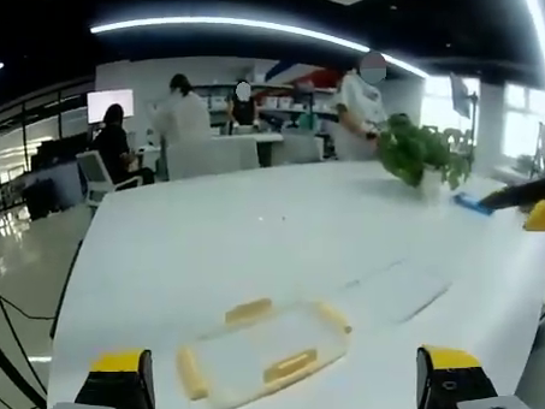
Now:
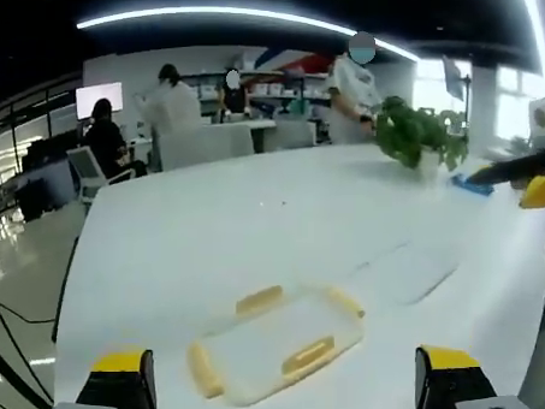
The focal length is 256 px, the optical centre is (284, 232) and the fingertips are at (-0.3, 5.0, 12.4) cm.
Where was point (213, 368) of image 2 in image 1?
[200, 371]
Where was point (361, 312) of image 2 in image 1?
[348, 328]
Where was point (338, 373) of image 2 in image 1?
[321, 385]
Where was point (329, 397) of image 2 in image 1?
[308, 407]
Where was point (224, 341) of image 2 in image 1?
[212, 346]
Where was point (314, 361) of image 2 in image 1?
[296, 372]
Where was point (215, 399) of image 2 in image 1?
[199, 402]
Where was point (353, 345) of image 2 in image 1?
[337, 359]
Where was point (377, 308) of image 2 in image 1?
[365, 325]
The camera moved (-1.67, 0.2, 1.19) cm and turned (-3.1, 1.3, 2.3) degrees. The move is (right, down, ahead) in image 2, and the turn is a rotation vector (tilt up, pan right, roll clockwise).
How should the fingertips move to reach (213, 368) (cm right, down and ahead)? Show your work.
Match in image 1: (200, 371)
Lens distortion: too large to triangulate
Depth ≈ 23.0 cm
Right of the camera ≈ -7.3 cm
Down from the camera ≈ 14.0 cm
From the fingertips = (right, down, depth) − fingertips = (-7.3, 14.0, 23.0) − (-0.3, 5.0, 12.4) = (-7.0, 9.0, 10.6) cm
Between the fingers? no
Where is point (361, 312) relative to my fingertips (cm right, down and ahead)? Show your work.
Match in image 1: (348, 328)
Lens distortion: small
Without the rotation = (348, 328) rotated by (3.1, -1.3, -2.3) degrees = (344, 310)
Shift in x = 344 − 361 = -17 px
Pixels from centre = 344 − 284 = 60 px
Depth = (focal length × move right − pixels from centre × move ahead) ÷ shift = (256 × (-1.67) − 60 × 1.19) ÷ (-17) = (-427.52 − 71.4) ÷ (-17) = -498.92 ÷ (-17) = 29.3 cm
Right of the camera ≈ 9.5 cm
Down from the camera ≈ 9.8 cm
From the fingertips = (right, down, depth) − fingertips = (9.5, 9.8, 29.3) − (-0.3, 5.0, 12.4) = (9.8, 4.8, 16.9) cm
Between the fingers? no
